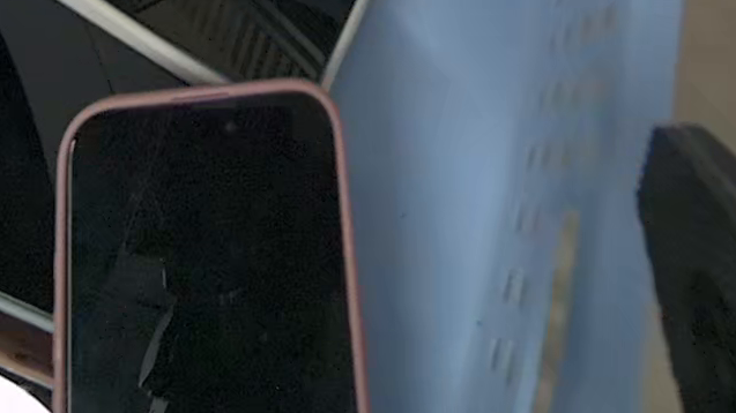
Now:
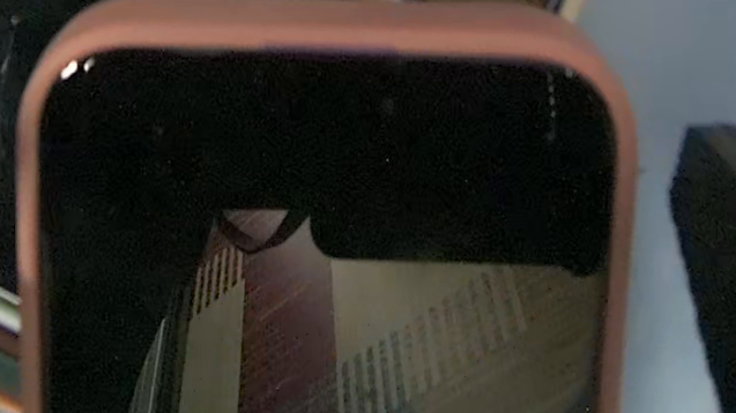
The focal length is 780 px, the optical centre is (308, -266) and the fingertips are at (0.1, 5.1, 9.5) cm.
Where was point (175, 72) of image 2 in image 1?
[130, 120]
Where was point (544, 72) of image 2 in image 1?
[297, 98]
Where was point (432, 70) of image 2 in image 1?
[249, 106]
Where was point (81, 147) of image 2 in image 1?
[86, 164]
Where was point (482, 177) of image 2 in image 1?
[267, 158]
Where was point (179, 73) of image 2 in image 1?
[132, 121]
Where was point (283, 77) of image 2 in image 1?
[181, 117]
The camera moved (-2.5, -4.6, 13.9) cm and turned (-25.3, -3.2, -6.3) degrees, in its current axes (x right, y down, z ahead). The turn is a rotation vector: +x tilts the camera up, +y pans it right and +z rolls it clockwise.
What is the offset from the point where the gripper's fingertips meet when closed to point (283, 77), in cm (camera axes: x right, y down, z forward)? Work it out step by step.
In image 1: (181, 117)
Lens distortion: small, but non-square pixels can throw off triangulation
Depth by eye ~ 8.8 cm
Right of the camera ~ -0.3 cm
Down from the camera ~ 3.6 cm
From the fingertips = (right, down, depth) - fingertips = (-0.3, 3.6, 8.8) - (0.1, 5.1, 9.5) = (-0.4, -1.5, -0.7) cm
If I closed now, would that point be between the fingertips? maybe
